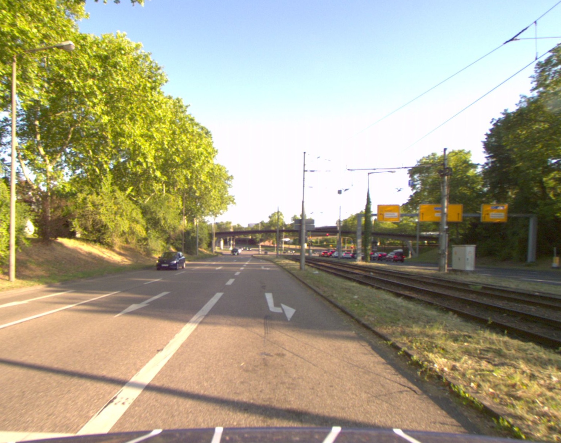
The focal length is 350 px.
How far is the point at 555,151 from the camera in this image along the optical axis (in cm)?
4124

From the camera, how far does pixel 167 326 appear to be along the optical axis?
725 centimetres

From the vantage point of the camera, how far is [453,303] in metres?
12.5

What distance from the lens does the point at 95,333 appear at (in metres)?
6.39

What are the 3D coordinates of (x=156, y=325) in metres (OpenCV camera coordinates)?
(-2.84, 2.34, 7.30)

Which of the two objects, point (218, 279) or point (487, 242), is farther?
point (487, 242)

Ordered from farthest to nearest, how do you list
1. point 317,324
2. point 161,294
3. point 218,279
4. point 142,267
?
point 142,267 > point 218,279 > point 161,294 > point 317,324

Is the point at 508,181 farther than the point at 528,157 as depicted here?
Yes

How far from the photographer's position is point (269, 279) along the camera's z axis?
63.2 feet

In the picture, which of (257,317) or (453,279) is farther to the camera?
(453,279)

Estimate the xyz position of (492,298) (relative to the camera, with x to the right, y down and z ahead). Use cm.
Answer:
(740, 287, 1388)

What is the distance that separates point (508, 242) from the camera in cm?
5163

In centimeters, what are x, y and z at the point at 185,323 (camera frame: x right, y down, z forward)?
(-224, 235, 753)

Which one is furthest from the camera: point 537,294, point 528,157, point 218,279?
point 528,157

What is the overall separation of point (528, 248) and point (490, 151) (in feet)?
42.7

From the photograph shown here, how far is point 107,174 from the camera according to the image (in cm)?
3129

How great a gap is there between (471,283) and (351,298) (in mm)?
10692

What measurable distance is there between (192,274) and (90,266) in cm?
740

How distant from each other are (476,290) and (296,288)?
7.23 metres

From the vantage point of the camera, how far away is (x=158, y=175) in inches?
1270

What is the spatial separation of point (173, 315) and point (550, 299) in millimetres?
13515

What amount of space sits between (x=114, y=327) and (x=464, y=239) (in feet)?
196

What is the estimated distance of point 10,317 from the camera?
24.7 feet
